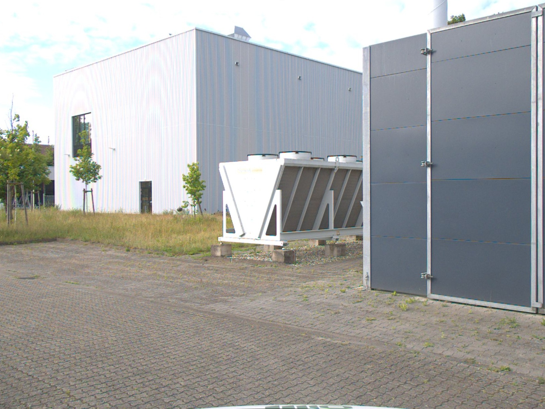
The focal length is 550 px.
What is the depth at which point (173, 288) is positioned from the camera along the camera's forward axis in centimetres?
1034

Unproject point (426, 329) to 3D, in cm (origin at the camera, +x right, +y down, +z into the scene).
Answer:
(183, 141, 651)

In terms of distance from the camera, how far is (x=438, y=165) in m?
7.80

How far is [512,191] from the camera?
7.07 meters

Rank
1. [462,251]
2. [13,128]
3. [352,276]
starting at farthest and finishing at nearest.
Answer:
[13,128] > [352,276] > [462,251]

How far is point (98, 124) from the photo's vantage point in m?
54.5

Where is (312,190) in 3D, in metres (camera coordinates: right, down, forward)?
(1.04, -0.36, 14.37)

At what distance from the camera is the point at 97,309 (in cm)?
860

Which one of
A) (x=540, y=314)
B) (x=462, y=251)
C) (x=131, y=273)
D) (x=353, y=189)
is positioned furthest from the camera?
(x=353, y=189)

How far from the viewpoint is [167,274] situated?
12.3 m

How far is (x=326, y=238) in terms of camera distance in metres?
14.8

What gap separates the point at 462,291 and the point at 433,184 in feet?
4.91

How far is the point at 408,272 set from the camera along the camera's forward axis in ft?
27.5

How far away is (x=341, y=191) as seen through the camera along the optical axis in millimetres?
15248

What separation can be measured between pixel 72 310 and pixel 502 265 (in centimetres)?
630

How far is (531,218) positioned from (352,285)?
11.1 feet

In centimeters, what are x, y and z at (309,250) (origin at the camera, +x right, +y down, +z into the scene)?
(110, 130, 1653)

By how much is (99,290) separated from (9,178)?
16576 mm

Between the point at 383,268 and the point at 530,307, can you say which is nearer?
the point at 530,307

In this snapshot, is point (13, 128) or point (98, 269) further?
point (13, 128)

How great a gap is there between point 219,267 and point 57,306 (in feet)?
16.3

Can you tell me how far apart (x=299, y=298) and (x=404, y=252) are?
1768mm

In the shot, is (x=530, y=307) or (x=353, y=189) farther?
(x=353, y=189)
